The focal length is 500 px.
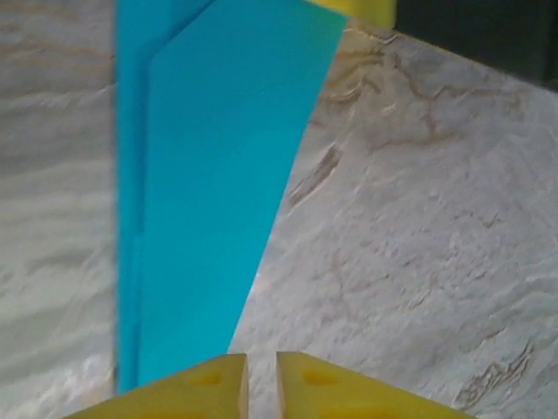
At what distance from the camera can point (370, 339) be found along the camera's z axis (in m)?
0.172

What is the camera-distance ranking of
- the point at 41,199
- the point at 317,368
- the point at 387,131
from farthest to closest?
1. the point at 387,131
2. the point at 41,199
3. the point at 317,368

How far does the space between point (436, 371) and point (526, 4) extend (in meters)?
0.138

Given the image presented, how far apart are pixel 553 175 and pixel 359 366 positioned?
0.418 ft

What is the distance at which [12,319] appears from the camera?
0.109 metres

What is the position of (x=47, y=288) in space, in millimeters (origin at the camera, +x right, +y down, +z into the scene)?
(-53, 18, 112)

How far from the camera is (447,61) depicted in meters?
0.179

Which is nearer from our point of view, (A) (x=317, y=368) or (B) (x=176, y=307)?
(A) (x=317, y=368)

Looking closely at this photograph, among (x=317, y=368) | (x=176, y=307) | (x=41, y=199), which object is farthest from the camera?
(x=176, y=307)

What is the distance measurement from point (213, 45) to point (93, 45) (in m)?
0.031

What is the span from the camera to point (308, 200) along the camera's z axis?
0.495 ft

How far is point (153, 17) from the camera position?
118 millimetres

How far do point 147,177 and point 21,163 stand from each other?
2.9cm

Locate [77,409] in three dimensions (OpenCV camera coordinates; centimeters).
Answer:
(-4.9, 4.8, 11.9)

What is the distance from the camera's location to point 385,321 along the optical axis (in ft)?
0.575

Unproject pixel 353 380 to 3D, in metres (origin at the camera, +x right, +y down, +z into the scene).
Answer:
(0.011, 0.026, 0.079)

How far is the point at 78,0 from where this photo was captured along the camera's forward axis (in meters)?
0.108

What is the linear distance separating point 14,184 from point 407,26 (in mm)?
93

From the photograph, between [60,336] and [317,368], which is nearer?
[317,368]

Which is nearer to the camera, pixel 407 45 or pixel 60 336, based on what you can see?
pixel 60 336

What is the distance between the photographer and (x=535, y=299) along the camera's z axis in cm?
22.7

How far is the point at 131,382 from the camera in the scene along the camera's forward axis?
12.7cm

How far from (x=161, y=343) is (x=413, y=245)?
9.5 centimetres
